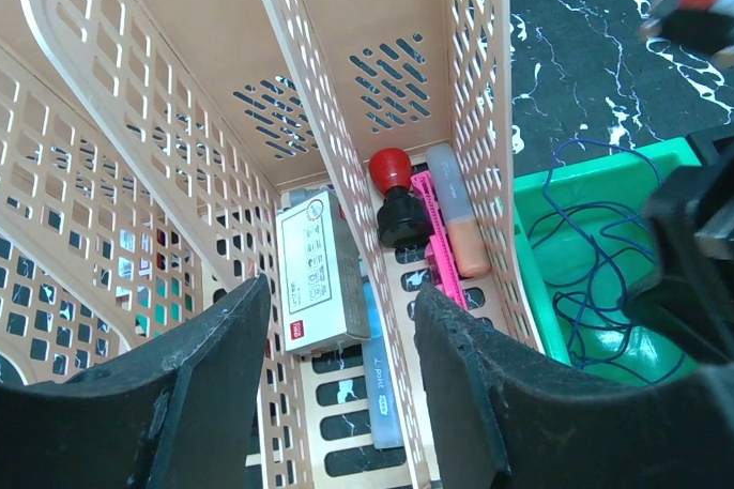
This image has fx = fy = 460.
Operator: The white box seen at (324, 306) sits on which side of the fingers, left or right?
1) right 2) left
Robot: 2
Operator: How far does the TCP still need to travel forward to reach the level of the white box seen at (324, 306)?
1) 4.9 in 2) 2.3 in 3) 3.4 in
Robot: 3
